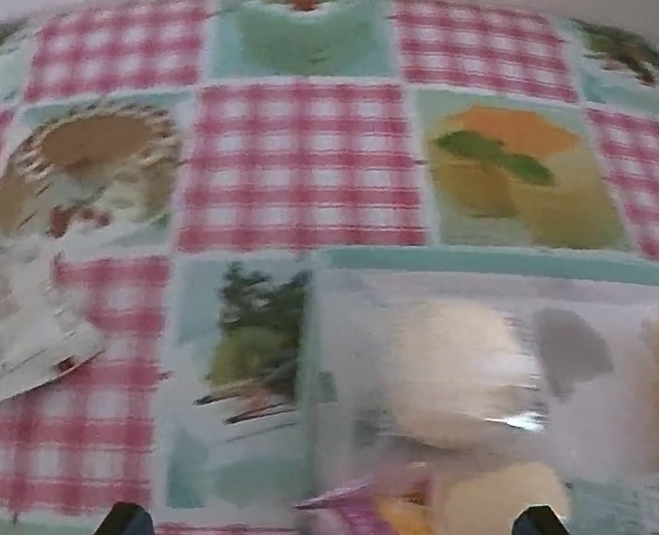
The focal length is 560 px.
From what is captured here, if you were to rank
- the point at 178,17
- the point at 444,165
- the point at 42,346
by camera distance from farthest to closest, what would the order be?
the point at 178,17 > the point at 444,165 > the point at 42,346

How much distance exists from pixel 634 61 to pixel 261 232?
32.4cm

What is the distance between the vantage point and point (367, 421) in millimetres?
196

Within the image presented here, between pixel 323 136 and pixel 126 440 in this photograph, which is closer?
pixel 126 440

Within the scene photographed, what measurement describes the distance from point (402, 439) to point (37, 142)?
0.275 metres

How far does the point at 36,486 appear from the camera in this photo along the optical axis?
0.657 feet

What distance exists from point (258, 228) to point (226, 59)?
0.134m

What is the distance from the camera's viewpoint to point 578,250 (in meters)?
0.278

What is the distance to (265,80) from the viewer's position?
0.333 meters

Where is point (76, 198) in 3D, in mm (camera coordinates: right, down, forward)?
(-137, -41, 285)

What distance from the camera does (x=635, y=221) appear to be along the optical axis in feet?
0.975

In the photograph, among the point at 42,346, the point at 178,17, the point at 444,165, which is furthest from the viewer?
the point at 178,17

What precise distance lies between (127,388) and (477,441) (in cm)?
14.6

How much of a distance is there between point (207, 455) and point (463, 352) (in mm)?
109

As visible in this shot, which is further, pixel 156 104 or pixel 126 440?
pixel 156 104

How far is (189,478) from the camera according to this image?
0.207 metres

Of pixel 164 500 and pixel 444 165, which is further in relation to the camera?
pixel 444 165

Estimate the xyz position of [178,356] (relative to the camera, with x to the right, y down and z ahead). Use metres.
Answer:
(-0.066, 0.038, 0.237)

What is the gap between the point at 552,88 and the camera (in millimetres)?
348

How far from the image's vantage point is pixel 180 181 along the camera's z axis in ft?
0.957

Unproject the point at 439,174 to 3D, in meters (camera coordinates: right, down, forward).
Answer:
(0.060, -0.052, 0.303)

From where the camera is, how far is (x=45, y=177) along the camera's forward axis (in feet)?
0.963
